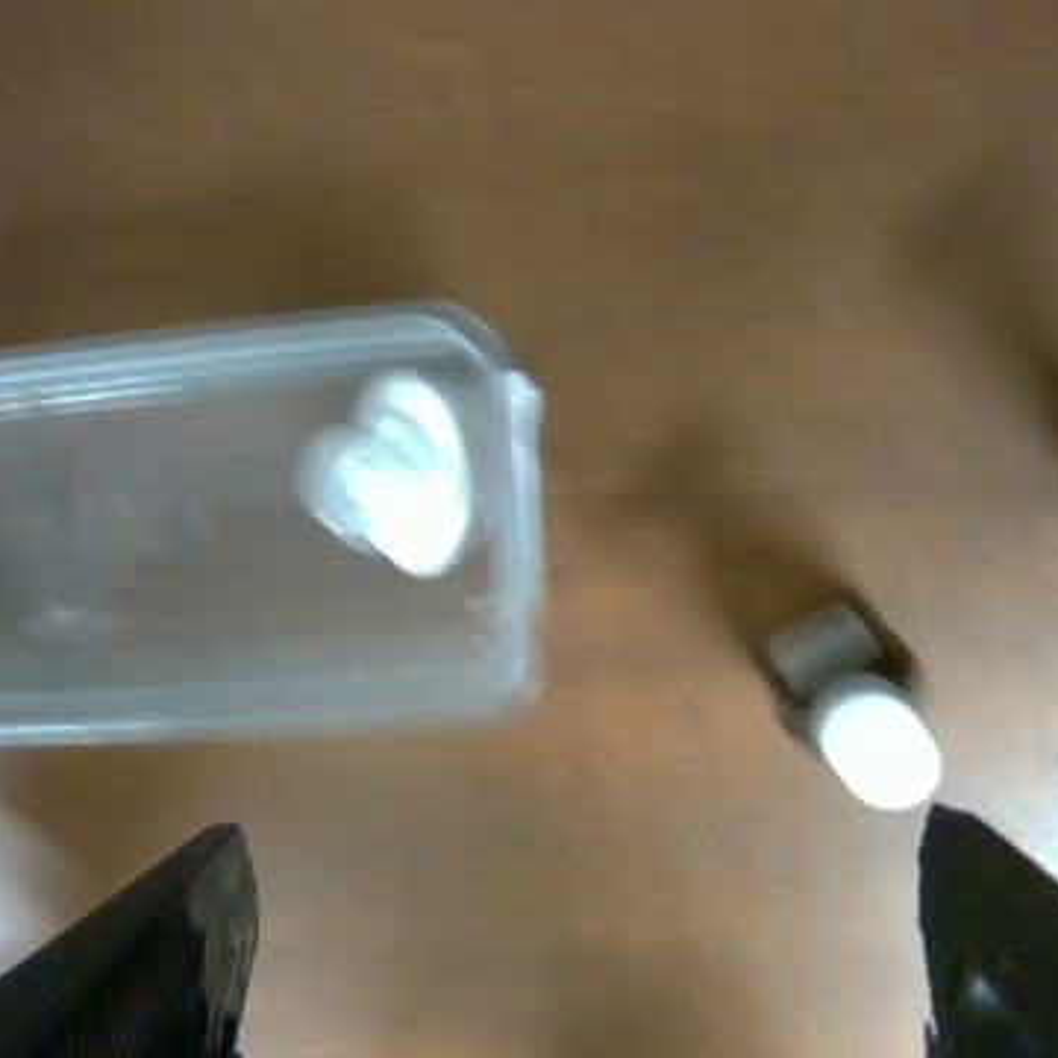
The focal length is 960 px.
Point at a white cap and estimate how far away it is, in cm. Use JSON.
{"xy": [874, 739], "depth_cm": 28.5}
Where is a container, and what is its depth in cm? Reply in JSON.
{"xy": [142, 539], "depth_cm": 43.1}
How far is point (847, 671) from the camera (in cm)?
32.2
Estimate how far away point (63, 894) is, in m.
0.46
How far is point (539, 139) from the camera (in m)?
0.39
